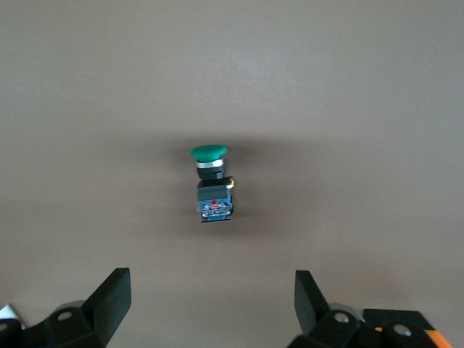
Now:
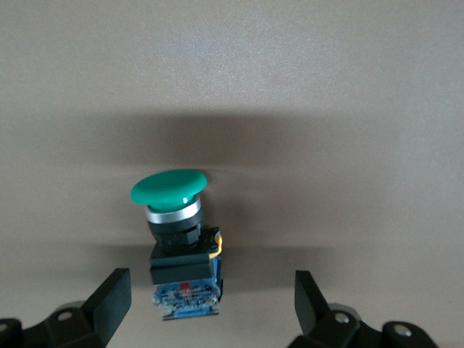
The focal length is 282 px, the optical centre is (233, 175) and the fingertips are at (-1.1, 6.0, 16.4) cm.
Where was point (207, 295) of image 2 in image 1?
[225, 208]
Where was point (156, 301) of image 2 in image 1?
[199, 211]
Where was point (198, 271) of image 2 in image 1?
[220, 194]
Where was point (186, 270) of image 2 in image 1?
[214, 193]
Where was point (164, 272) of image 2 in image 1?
[204, 194]
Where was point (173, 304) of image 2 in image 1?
[207, 213]
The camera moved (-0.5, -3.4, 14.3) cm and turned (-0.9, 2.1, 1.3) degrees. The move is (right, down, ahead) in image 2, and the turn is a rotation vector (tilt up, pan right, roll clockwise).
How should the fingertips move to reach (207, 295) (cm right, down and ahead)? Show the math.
In image 1: (225, 208)
Lens distortion: small
With the camera's turn undone = (225, 208) rotated by (0.9, -2.1, -1.3) degrees = (215, 204)
Parallax in y = 204 − 295 = -91 px
Pixels from centre = 204 − 175 = 29 px
Depth = (focal length × move down − pixels from centre × move ahead) / parallax = (282 × (-3.4) − 29 × 14.3) / (-91) = (-958.8 − 414.7) / (-91) = -1373.5 / (-91) = 15.1 cm
Right of the camera = (x − centre x) × depth / focal length = (207 − 233) × 15.1 / 282 = -1.4 cm
Down from the camera = (y − centre y) × depth / focal length = (295 − 175) × 15.1 / 282 = 6.4 cm
Offset = (right, down, depth) − fingertips = (-1.4, 6.4, 15.1) − (-1.1, 6.0, 16.4) = (-0.3, 0.4, -1.3) cm
Between the fingers? yes
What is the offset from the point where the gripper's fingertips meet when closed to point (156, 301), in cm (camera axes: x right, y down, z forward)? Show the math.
In image 1: (199, 211)
Lens distortion: small
With the camera's turn undone = (199, 211) rotated by (0.9, -2.1, -1.3) degrees = (189, 208)
Parallax in y = 208 − 301 = -93 px
Pixels from centre = 208 − 175 = 33 px
Depth = (focal length × move down − pixels from centre × move ahead) / parallax = (282 × (-3.4) − 33 × 14.3) / (-93) = (-958.8 − 471.9) / (-93) = -1430.7 / (-93) = 15.4 cm
Right of the camera = (x − centre x) × depth / focal length = (156 − 233) × 15.4 / 282 = -4.2 cm
Down from the camera = (y − centre y) × depth / focal length = (301 − 175) × 15.4 / 282 = 6.9 cm
Offset = (right, down, depth) − fingertips = (-4.2, 6.9, 15.4) − (-1.1, 6.0, 16.4) = (-3.1, 0.9, -1.0) cm
Between the fingers? maybe
